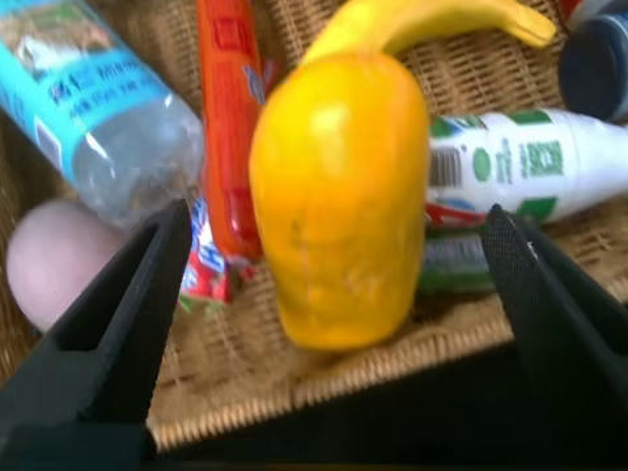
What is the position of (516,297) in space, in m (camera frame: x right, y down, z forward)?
(0.053, 0.016, 0.113)

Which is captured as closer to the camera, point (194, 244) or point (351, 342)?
point (351, 342)

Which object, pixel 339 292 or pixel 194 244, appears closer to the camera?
pixel 339 292

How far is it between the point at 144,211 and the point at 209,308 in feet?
0.191

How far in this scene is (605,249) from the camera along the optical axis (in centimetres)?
21.7

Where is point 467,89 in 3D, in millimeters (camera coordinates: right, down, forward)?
(84, -79, 233)

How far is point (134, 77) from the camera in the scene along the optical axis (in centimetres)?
18.3

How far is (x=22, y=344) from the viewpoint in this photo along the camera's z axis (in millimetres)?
195

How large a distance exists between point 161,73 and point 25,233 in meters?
0.117

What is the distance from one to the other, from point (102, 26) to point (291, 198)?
0.143 metres

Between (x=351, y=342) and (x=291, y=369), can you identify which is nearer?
(x=351, y=342)

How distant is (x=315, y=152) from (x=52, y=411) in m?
0.085

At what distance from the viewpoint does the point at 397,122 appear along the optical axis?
0.122 metres

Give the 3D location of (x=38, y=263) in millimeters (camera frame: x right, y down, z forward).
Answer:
(-115, 12, 174)

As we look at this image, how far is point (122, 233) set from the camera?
18.8cm

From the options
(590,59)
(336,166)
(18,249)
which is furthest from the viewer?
(590,59)

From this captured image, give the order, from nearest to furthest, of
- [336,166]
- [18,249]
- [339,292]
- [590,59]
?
[336,166] < [339,292] < [18,249] < [590,59]

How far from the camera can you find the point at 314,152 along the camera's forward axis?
11.9 centimetres

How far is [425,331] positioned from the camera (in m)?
0.161

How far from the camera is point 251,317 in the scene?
217 millimetres

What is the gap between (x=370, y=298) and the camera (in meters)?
0.143

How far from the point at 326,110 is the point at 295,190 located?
0.024 meters
